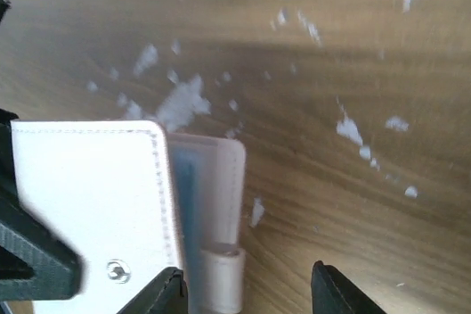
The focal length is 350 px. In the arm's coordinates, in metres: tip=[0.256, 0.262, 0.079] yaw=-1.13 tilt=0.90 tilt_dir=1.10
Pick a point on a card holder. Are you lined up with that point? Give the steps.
Card holder: at (141, 200)
Spot straight below the gripper: (341, 270)
Error right in the image ~ -0.021 m
Error up in the image ~ 0.023 m
Image right, in the arm's axes = (cos(yaw), sin(yaw)) = (cos(-1.13), sin(-1.13)) = (0.427, -0.904)
Image up, in the arm's axes = (-sin(yaw), cos(yaw)) = (0.904, 0.427)
Move = error right * image right + error up * image up = -0.021 * (0.427, -0.904) + 0.023 * (0.904, 0.427) = (0.012, 0.029) m
New position = tip + move = (0.256, 0.262) + (0.012, 0.029) = (0.268, 0.291) m
Distance to move = sqrt(0.012**2 + 0.029**2) = 0.031 m
Lined up (within 0.02 m)? 0.031 >= 0.02, so no
